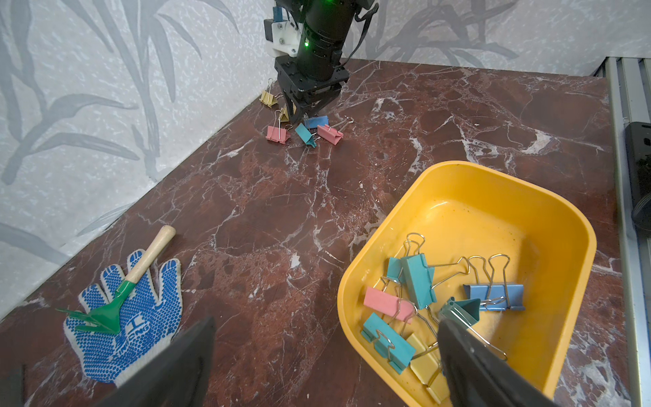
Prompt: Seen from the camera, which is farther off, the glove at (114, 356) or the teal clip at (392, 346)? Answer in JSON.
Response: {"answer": "glove"}

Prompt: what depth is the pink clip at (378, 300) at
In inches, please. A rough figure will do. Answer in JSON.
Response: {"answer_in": 10}

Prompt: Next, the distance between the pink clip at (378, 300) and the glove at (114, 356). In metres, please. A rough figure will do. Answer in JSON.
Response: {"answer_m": 0.33}

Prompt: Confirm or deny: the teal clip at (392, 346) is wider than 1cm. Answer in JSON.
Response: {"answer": true}

